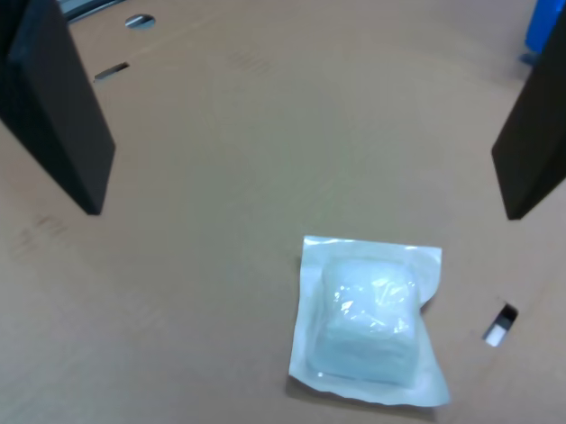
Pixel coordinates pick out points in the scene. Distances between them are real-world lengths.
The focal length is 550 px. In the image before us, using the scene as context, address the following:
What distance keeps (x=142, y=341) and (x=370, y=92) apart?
9.54 inches

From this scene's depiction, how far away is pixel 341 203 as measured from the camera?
1.085 feet

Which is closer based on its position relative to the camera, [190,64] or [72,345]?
[72,345]

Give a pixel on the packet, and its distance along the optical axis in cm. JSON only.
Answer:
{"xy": [369, 320], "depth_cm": 23.9}

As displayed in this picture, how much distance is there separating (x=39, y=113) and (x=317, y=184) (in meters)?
0.259

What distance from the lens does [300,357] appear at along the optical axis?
0.848 feet

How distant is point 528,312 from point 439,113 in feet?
0.531

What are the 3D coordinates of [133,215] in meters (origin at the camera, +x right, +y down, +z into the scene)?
(-0.085, 0.002, 0.320)

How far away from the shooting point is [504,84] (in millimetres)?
416

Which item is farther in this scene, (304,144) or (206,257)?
(304,144)

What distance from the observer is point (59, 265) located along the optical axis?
295 millimetres

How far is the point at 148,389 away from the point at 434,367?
0.128 meters

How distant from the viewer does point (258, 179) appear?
1.123 ft

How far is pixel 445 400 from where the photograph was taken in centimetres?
24.0

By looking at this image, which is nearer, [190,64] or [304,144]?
[304,144]

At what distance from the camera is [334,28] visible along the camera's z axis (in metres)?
0.464

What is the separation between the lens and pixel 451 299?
28.7cm

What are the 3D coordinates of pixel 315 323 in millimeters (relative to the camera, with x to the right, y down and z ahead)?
(15, 51, 256)
